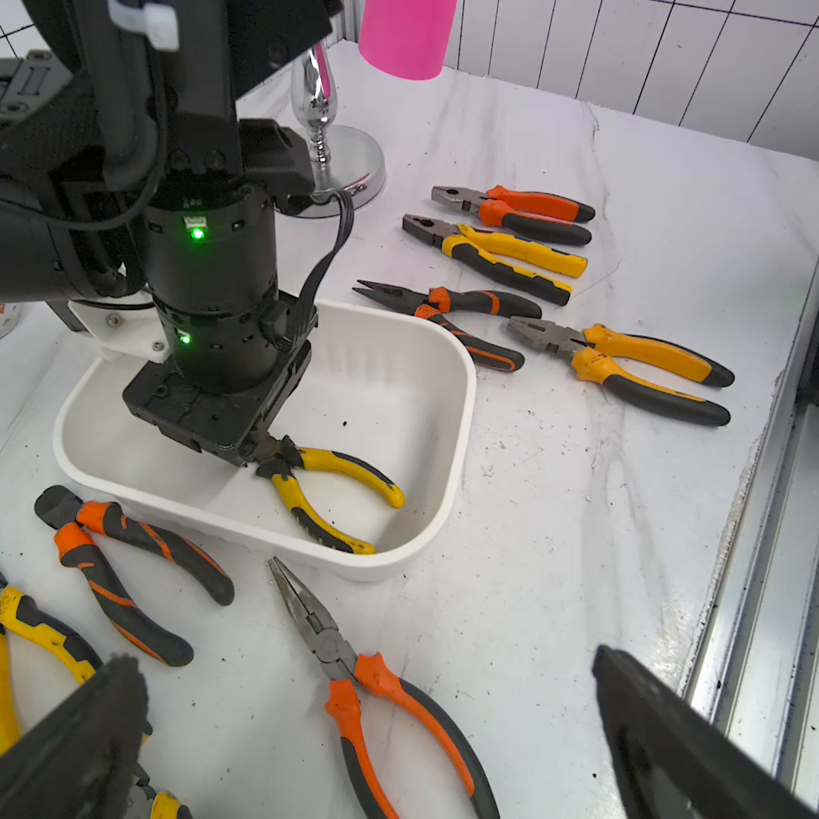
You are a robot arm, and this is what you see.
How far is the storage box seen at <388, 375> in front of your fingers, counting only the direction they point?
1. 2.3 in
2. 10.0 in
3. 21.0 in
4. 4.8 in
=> 2. 10.0 in
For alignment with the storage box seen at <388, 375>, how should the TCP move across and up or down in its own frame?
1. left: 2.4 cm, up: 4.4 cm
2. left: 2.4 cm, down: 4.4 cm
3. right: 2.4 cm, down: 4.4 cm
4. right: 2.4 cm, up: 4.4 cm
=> 3. right: 2.4 cm, down: 4.4 cm
